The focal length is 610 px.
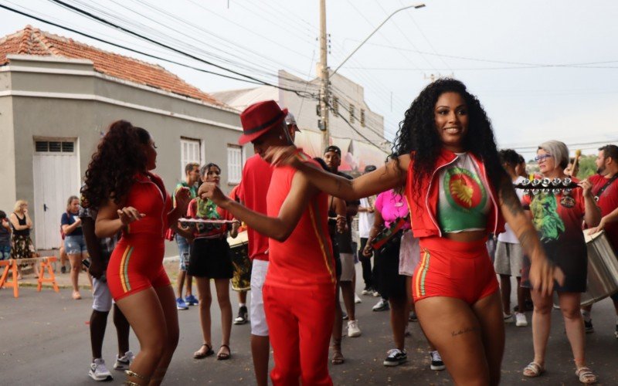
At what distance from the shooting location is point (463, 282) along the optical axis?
2.94 m

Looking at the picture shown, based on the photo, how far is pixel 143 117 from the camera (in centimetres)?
1723

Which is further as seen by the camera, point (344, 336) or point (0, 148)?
point (0, 148)

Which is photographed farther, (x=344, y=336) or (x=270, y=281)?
(x=344, y=336)

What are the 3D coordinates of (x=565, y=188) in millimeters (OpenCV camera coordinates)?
(2215, -37, 5281)

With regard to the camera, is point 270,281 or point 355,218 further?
point 355,218

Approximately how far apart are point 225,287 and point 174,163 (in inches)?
490

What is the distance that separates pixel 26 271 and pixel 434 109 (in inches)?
529

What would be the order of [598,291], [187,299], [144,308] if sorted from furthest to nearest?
[187,299] > [598,291] > [144,308]

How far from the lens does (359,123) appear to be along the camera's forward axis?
123 ft

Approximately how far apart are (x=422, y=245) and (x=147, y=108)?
50.6ft

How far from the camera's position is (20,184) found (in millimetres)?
14609

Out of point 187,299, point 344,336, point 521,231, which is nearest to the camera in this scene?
point 521,231

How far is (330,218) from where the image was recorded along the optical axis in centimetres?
620

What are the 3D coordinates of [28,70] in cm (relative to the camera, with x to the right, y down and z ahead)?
(-680, -298, 1488)

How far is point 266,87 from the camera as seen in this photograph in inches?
1134

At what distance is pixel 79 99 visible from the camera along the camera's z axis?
603 inches

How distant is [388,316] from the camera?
8.36 metres

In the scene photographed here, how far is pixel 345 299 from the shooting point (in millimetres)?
7219

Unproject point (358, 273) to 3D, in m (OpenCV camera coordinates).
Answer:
(1.09, 1.77, 13.42)

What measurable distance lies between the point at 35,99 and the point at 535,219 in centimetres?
1309

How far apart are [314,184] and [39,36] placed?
1636 cm

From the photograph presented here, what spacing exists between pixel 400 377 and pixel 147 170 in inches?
115
